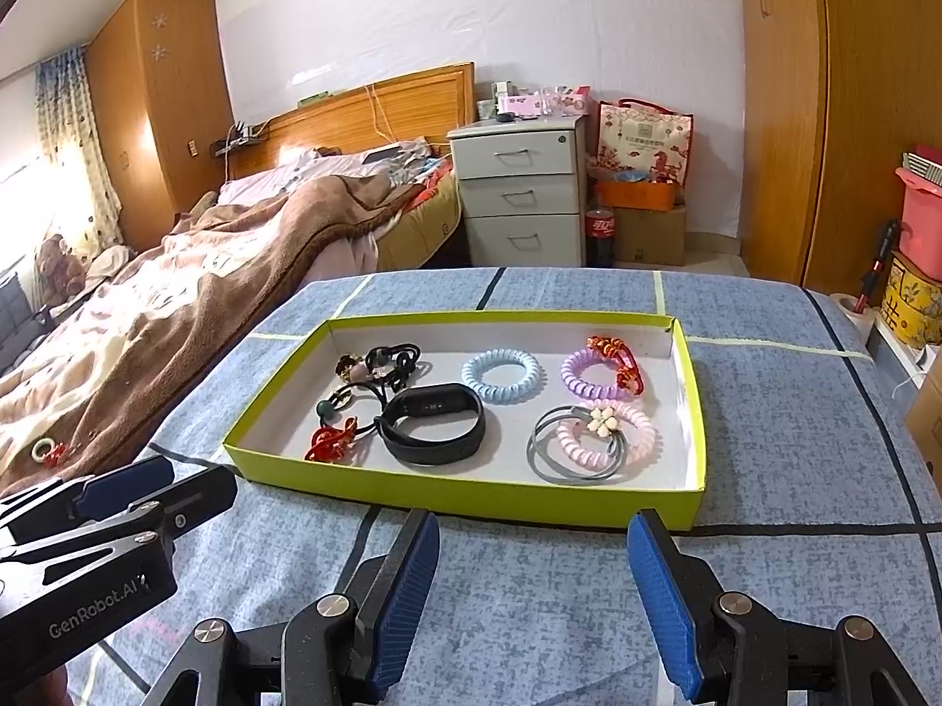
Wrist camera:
Putting the flower @ (602, 424) and the red clip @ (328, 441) in a lunchbox without changing their sideways order in the image, on which side does the red clip end up: right or left?
[1] right [2] left
Answer: 2
Suppose the robot is aiming for the red clip but is positioned above the flower @ (602, 424) by mistake. To fix this, should it move right or left?
[1] right [2] left
Answer: 2
